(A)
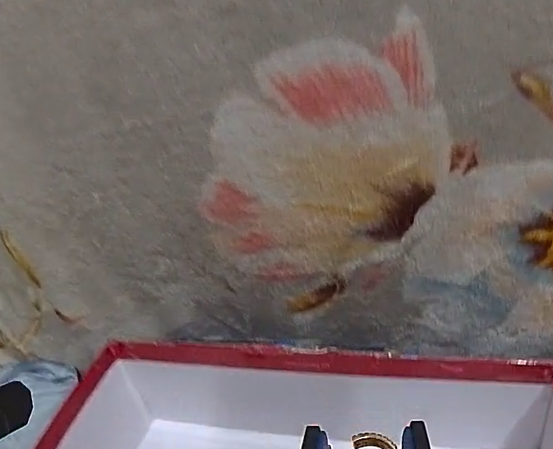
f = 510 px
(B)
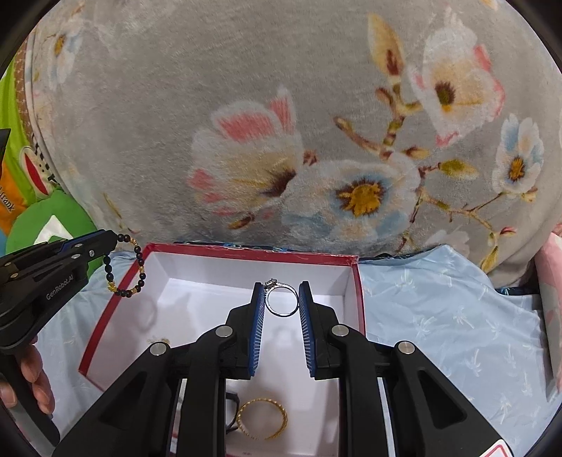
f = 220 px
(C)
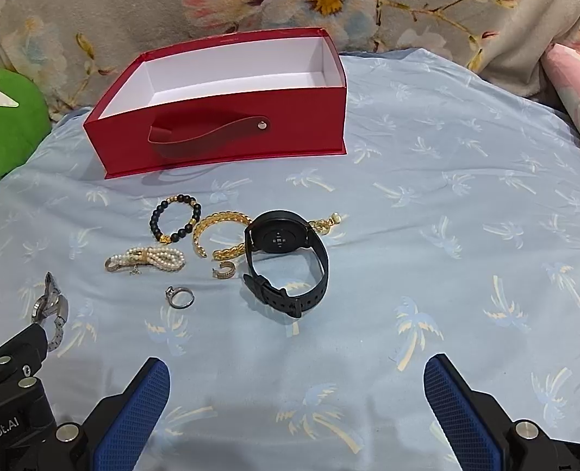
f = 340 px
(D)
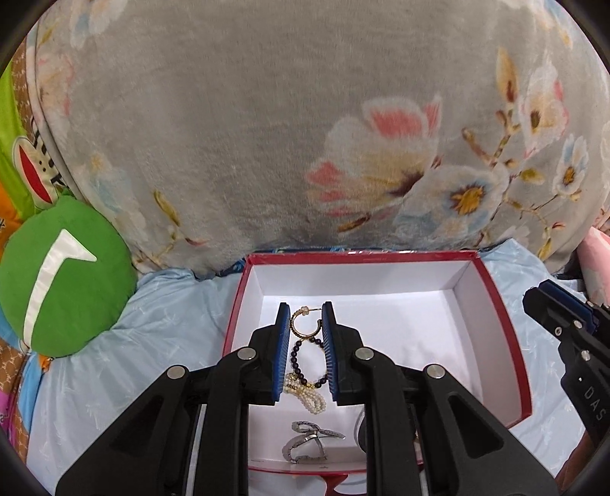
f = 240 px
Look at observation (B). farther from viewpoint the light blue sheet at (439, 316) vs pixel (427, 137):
The light blue sheet at (439, 316)
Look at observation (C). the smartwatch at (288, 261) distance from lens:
27.9 cm
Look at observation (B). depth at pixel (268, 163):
27.9 cm
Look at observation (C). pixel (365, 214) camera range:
32.1 cm
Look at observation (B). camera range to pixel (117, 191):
33.0 cm
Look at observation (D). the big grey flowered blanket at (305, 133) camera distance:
24.6 cm
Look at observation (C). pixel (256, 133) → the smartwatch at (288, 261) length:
18.0 cm
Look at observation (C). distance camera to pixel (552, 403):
16.3 cm
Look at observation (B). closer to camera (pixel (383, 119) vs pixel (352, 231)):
Pixel (383, 119)
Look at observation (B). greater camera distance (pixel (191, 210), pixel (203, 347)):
Pixel (191, 210)
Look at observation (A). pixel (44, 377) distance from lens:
53.5 cm
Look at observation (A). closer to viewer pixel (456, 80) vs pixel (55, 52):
Pixel (456, 80)
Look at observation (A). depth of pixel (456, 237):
33.4 cm
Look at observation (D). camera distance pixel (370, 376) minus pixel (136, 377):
-18.2 cm
